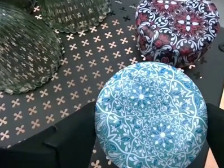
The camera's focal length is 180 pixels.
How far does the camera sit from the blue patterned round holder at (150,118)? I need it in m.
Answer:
around 0.097 m
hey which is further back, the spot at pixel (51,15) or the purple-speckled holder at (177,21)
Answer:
the spot at pixel (51,15)
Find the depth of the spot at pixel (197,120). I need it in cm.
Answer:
around 9.2 cm
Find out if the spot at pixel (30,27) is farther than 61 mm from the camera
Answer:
yes
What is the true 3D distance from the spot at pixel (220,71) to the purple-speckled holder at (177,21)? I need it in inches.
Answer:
around 2.5 in
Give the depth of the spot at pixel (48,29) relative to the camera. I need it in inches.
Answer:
around 6.3 in
